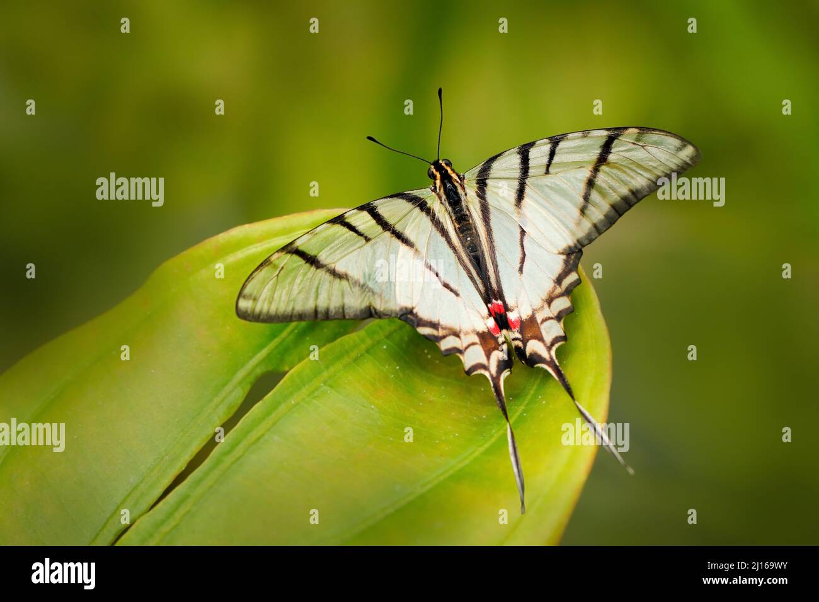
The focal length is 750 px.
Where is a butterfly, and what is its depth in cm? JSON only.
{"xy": [475, 252], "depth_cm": 12.4}
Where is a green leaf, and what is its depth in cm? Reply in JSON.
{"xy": [376, 460], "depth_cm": 10.7}
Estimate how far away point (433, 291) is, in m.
0.12
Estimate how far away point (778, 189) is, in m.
0.15
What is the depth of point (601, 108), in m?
0.16
